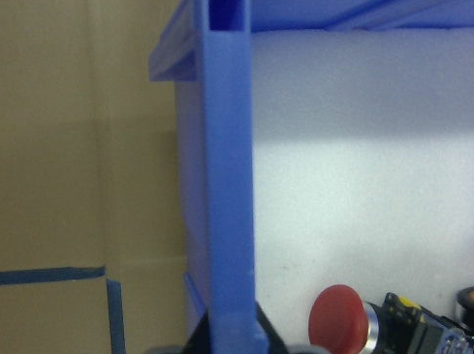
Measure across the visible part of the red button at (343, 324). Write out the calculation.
Physical size ≈ 4.0 cm
Edges: (313, 303), (366, 340)
Size in pixels = √((366 − 313)² + (340 − 303)²) = 65 px
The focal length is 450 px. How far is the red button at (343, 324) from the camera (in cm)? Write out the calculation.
Depth = focal length × physical size ÷ size in pixels = 450 × 4.0 ÷ 65 = 27.7 cm
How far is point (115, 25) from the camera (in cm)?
30.4
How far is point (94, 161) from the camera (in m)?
0.310
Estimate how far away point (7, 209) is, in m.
0.306
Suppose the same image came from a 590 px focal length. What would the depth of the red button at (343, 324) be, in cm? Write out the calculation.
Depth = focal length × physical size ÷ size in pixels = 590 × 4.0 ÷ 65 = 36.3 cm
